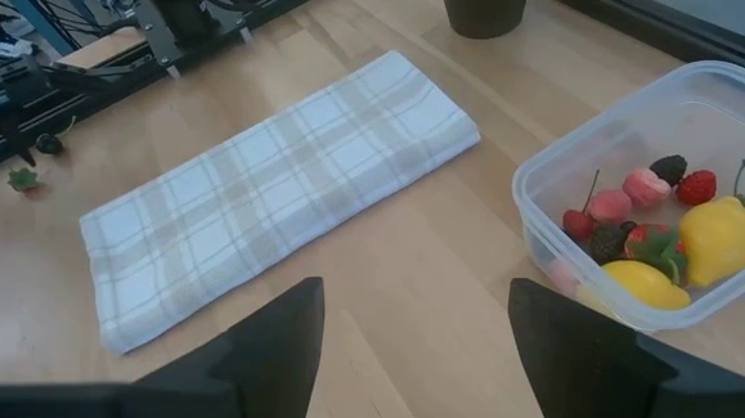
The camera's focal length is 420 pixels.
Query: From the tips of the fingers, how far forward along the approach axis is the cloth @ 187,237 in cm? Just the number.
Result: 24.9
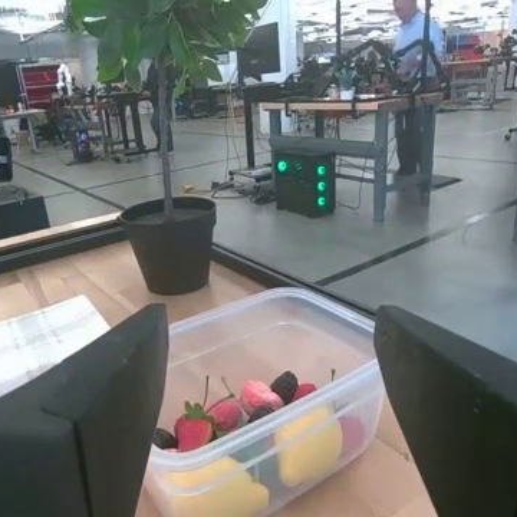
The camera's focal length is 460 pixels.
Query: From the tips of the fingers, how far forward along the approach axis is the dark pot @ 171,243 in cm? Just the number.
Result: 42.5
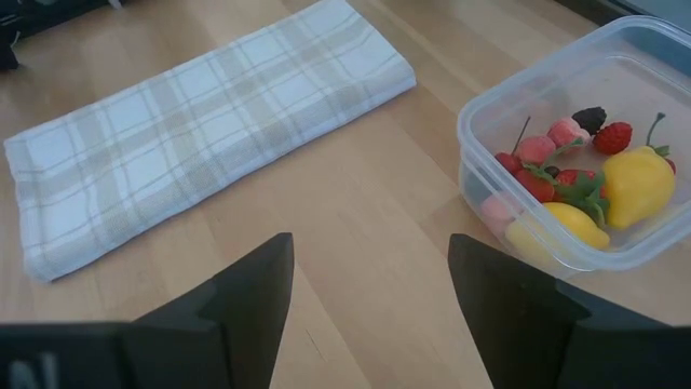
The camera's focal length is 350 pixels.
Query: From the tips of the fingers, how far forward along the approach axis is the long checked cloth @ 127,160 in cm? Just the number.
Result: 20.4
